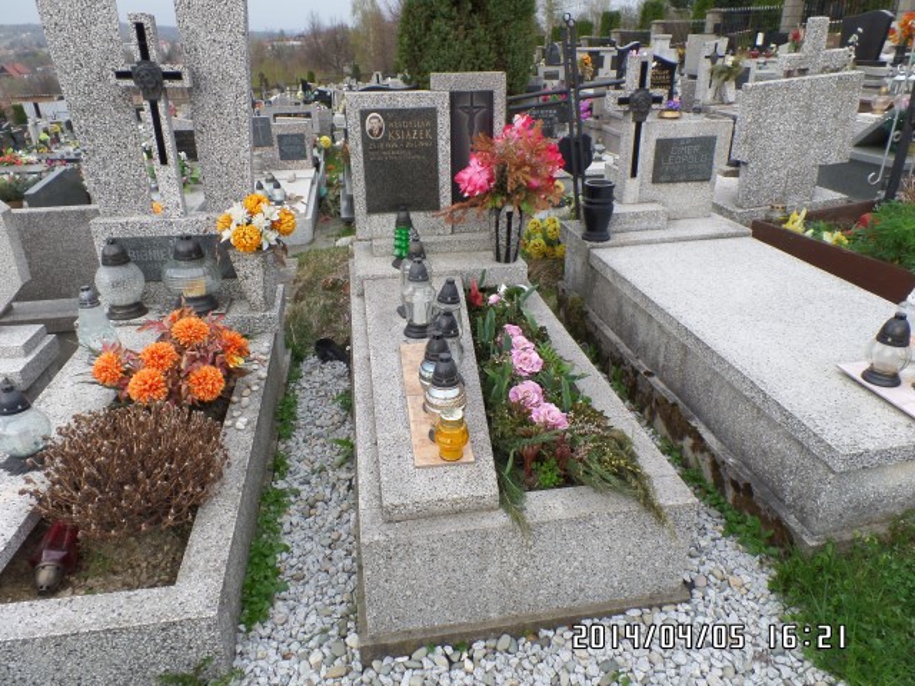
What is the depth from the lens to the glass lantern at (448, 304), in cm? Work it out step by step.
Opposite edges: (449, 277), (459, 334)
True span parallel to the image plane ≈ 21.3 cm
Apparent span = √((459 − 449)² + (334 − 277)²) = 58 px
Focal length ≈ 610 px
Distance from the camera = focal length × true span ÷ apparent span = 610 × 21.3 ÷ 58 = 224.0 cm
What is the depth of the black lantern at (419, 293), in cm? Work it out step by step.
Opposite edges: (419, 258), (419, 338)
True span parallel to the image plane ≈ 31.2 cm
Apparent span = 338 − 258 = 80 px
Distance from the camera = focal length × true span ÷ apparent span = 610 × 31.2 ÷ 80 = 237.9 cm
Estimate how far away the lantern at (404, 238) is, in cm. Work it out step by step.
Opposite edges: (405, 209), (399, 268)
True span parallel to the image plane ≈ 29.4 cm
Apparent span = √((405 − 399)² + (268 − 209)²) = 59 px
Distance from the camera = focal length × true span ÷ apparent span = 610 × 29.4 ÷ 59 = 304.0 cm
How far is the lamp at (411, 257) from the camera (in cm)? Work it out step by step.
Opposite edges: (412, 238), (405, 318)
True span parallel to the image plane ≈ 34.0 cm
Apparent span = √((412 − 405)² + (318 − 238)²) = 80 px
Distance from the camera = focal length × true span ÷ apparent span = 610 × 34.0 ÷ 80 = 259.2 cm
